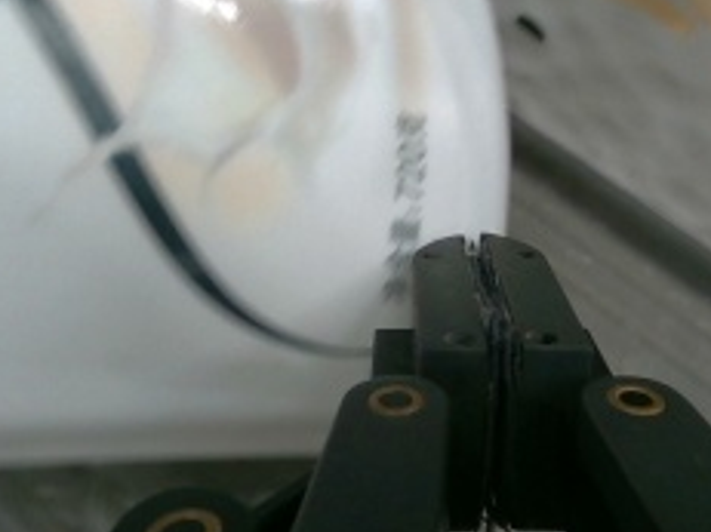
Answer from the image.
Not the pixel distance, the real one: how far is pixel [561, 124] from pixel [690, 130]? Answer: The distance is about 0.035 m.
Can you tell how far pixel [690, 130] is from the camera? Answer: It's roughly 0.130 m from the lens.
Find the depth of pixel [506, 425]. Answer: Pixel [506, 425] sits about 0.080 m away.
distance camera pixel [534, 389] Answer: 0.078 m from the camera.
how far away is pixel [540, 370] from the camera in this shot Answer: That's 0.077 m.
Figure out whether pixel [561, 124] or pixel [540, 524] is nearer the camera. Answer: Pixel [540, 524] is nearer.
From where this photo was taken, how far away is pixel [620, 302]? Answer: 0.156 m from the camera.
